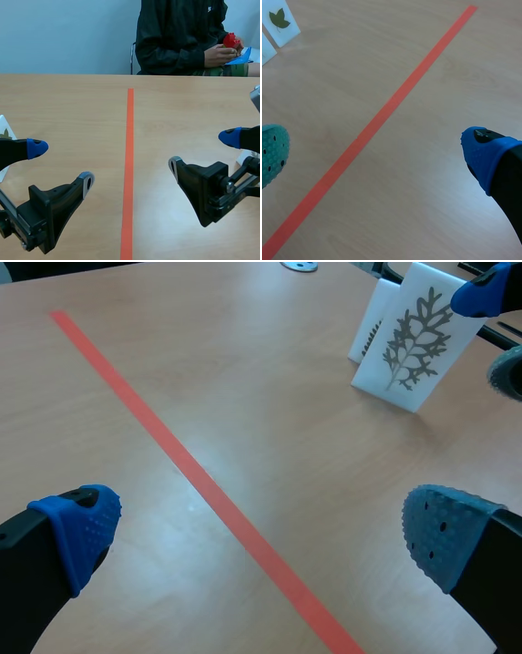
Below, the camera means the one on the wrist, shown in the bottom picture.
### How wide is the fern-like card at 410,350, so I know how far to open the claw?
around 3.3 inches

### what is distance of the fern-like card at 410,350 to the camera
around 15.6 inches

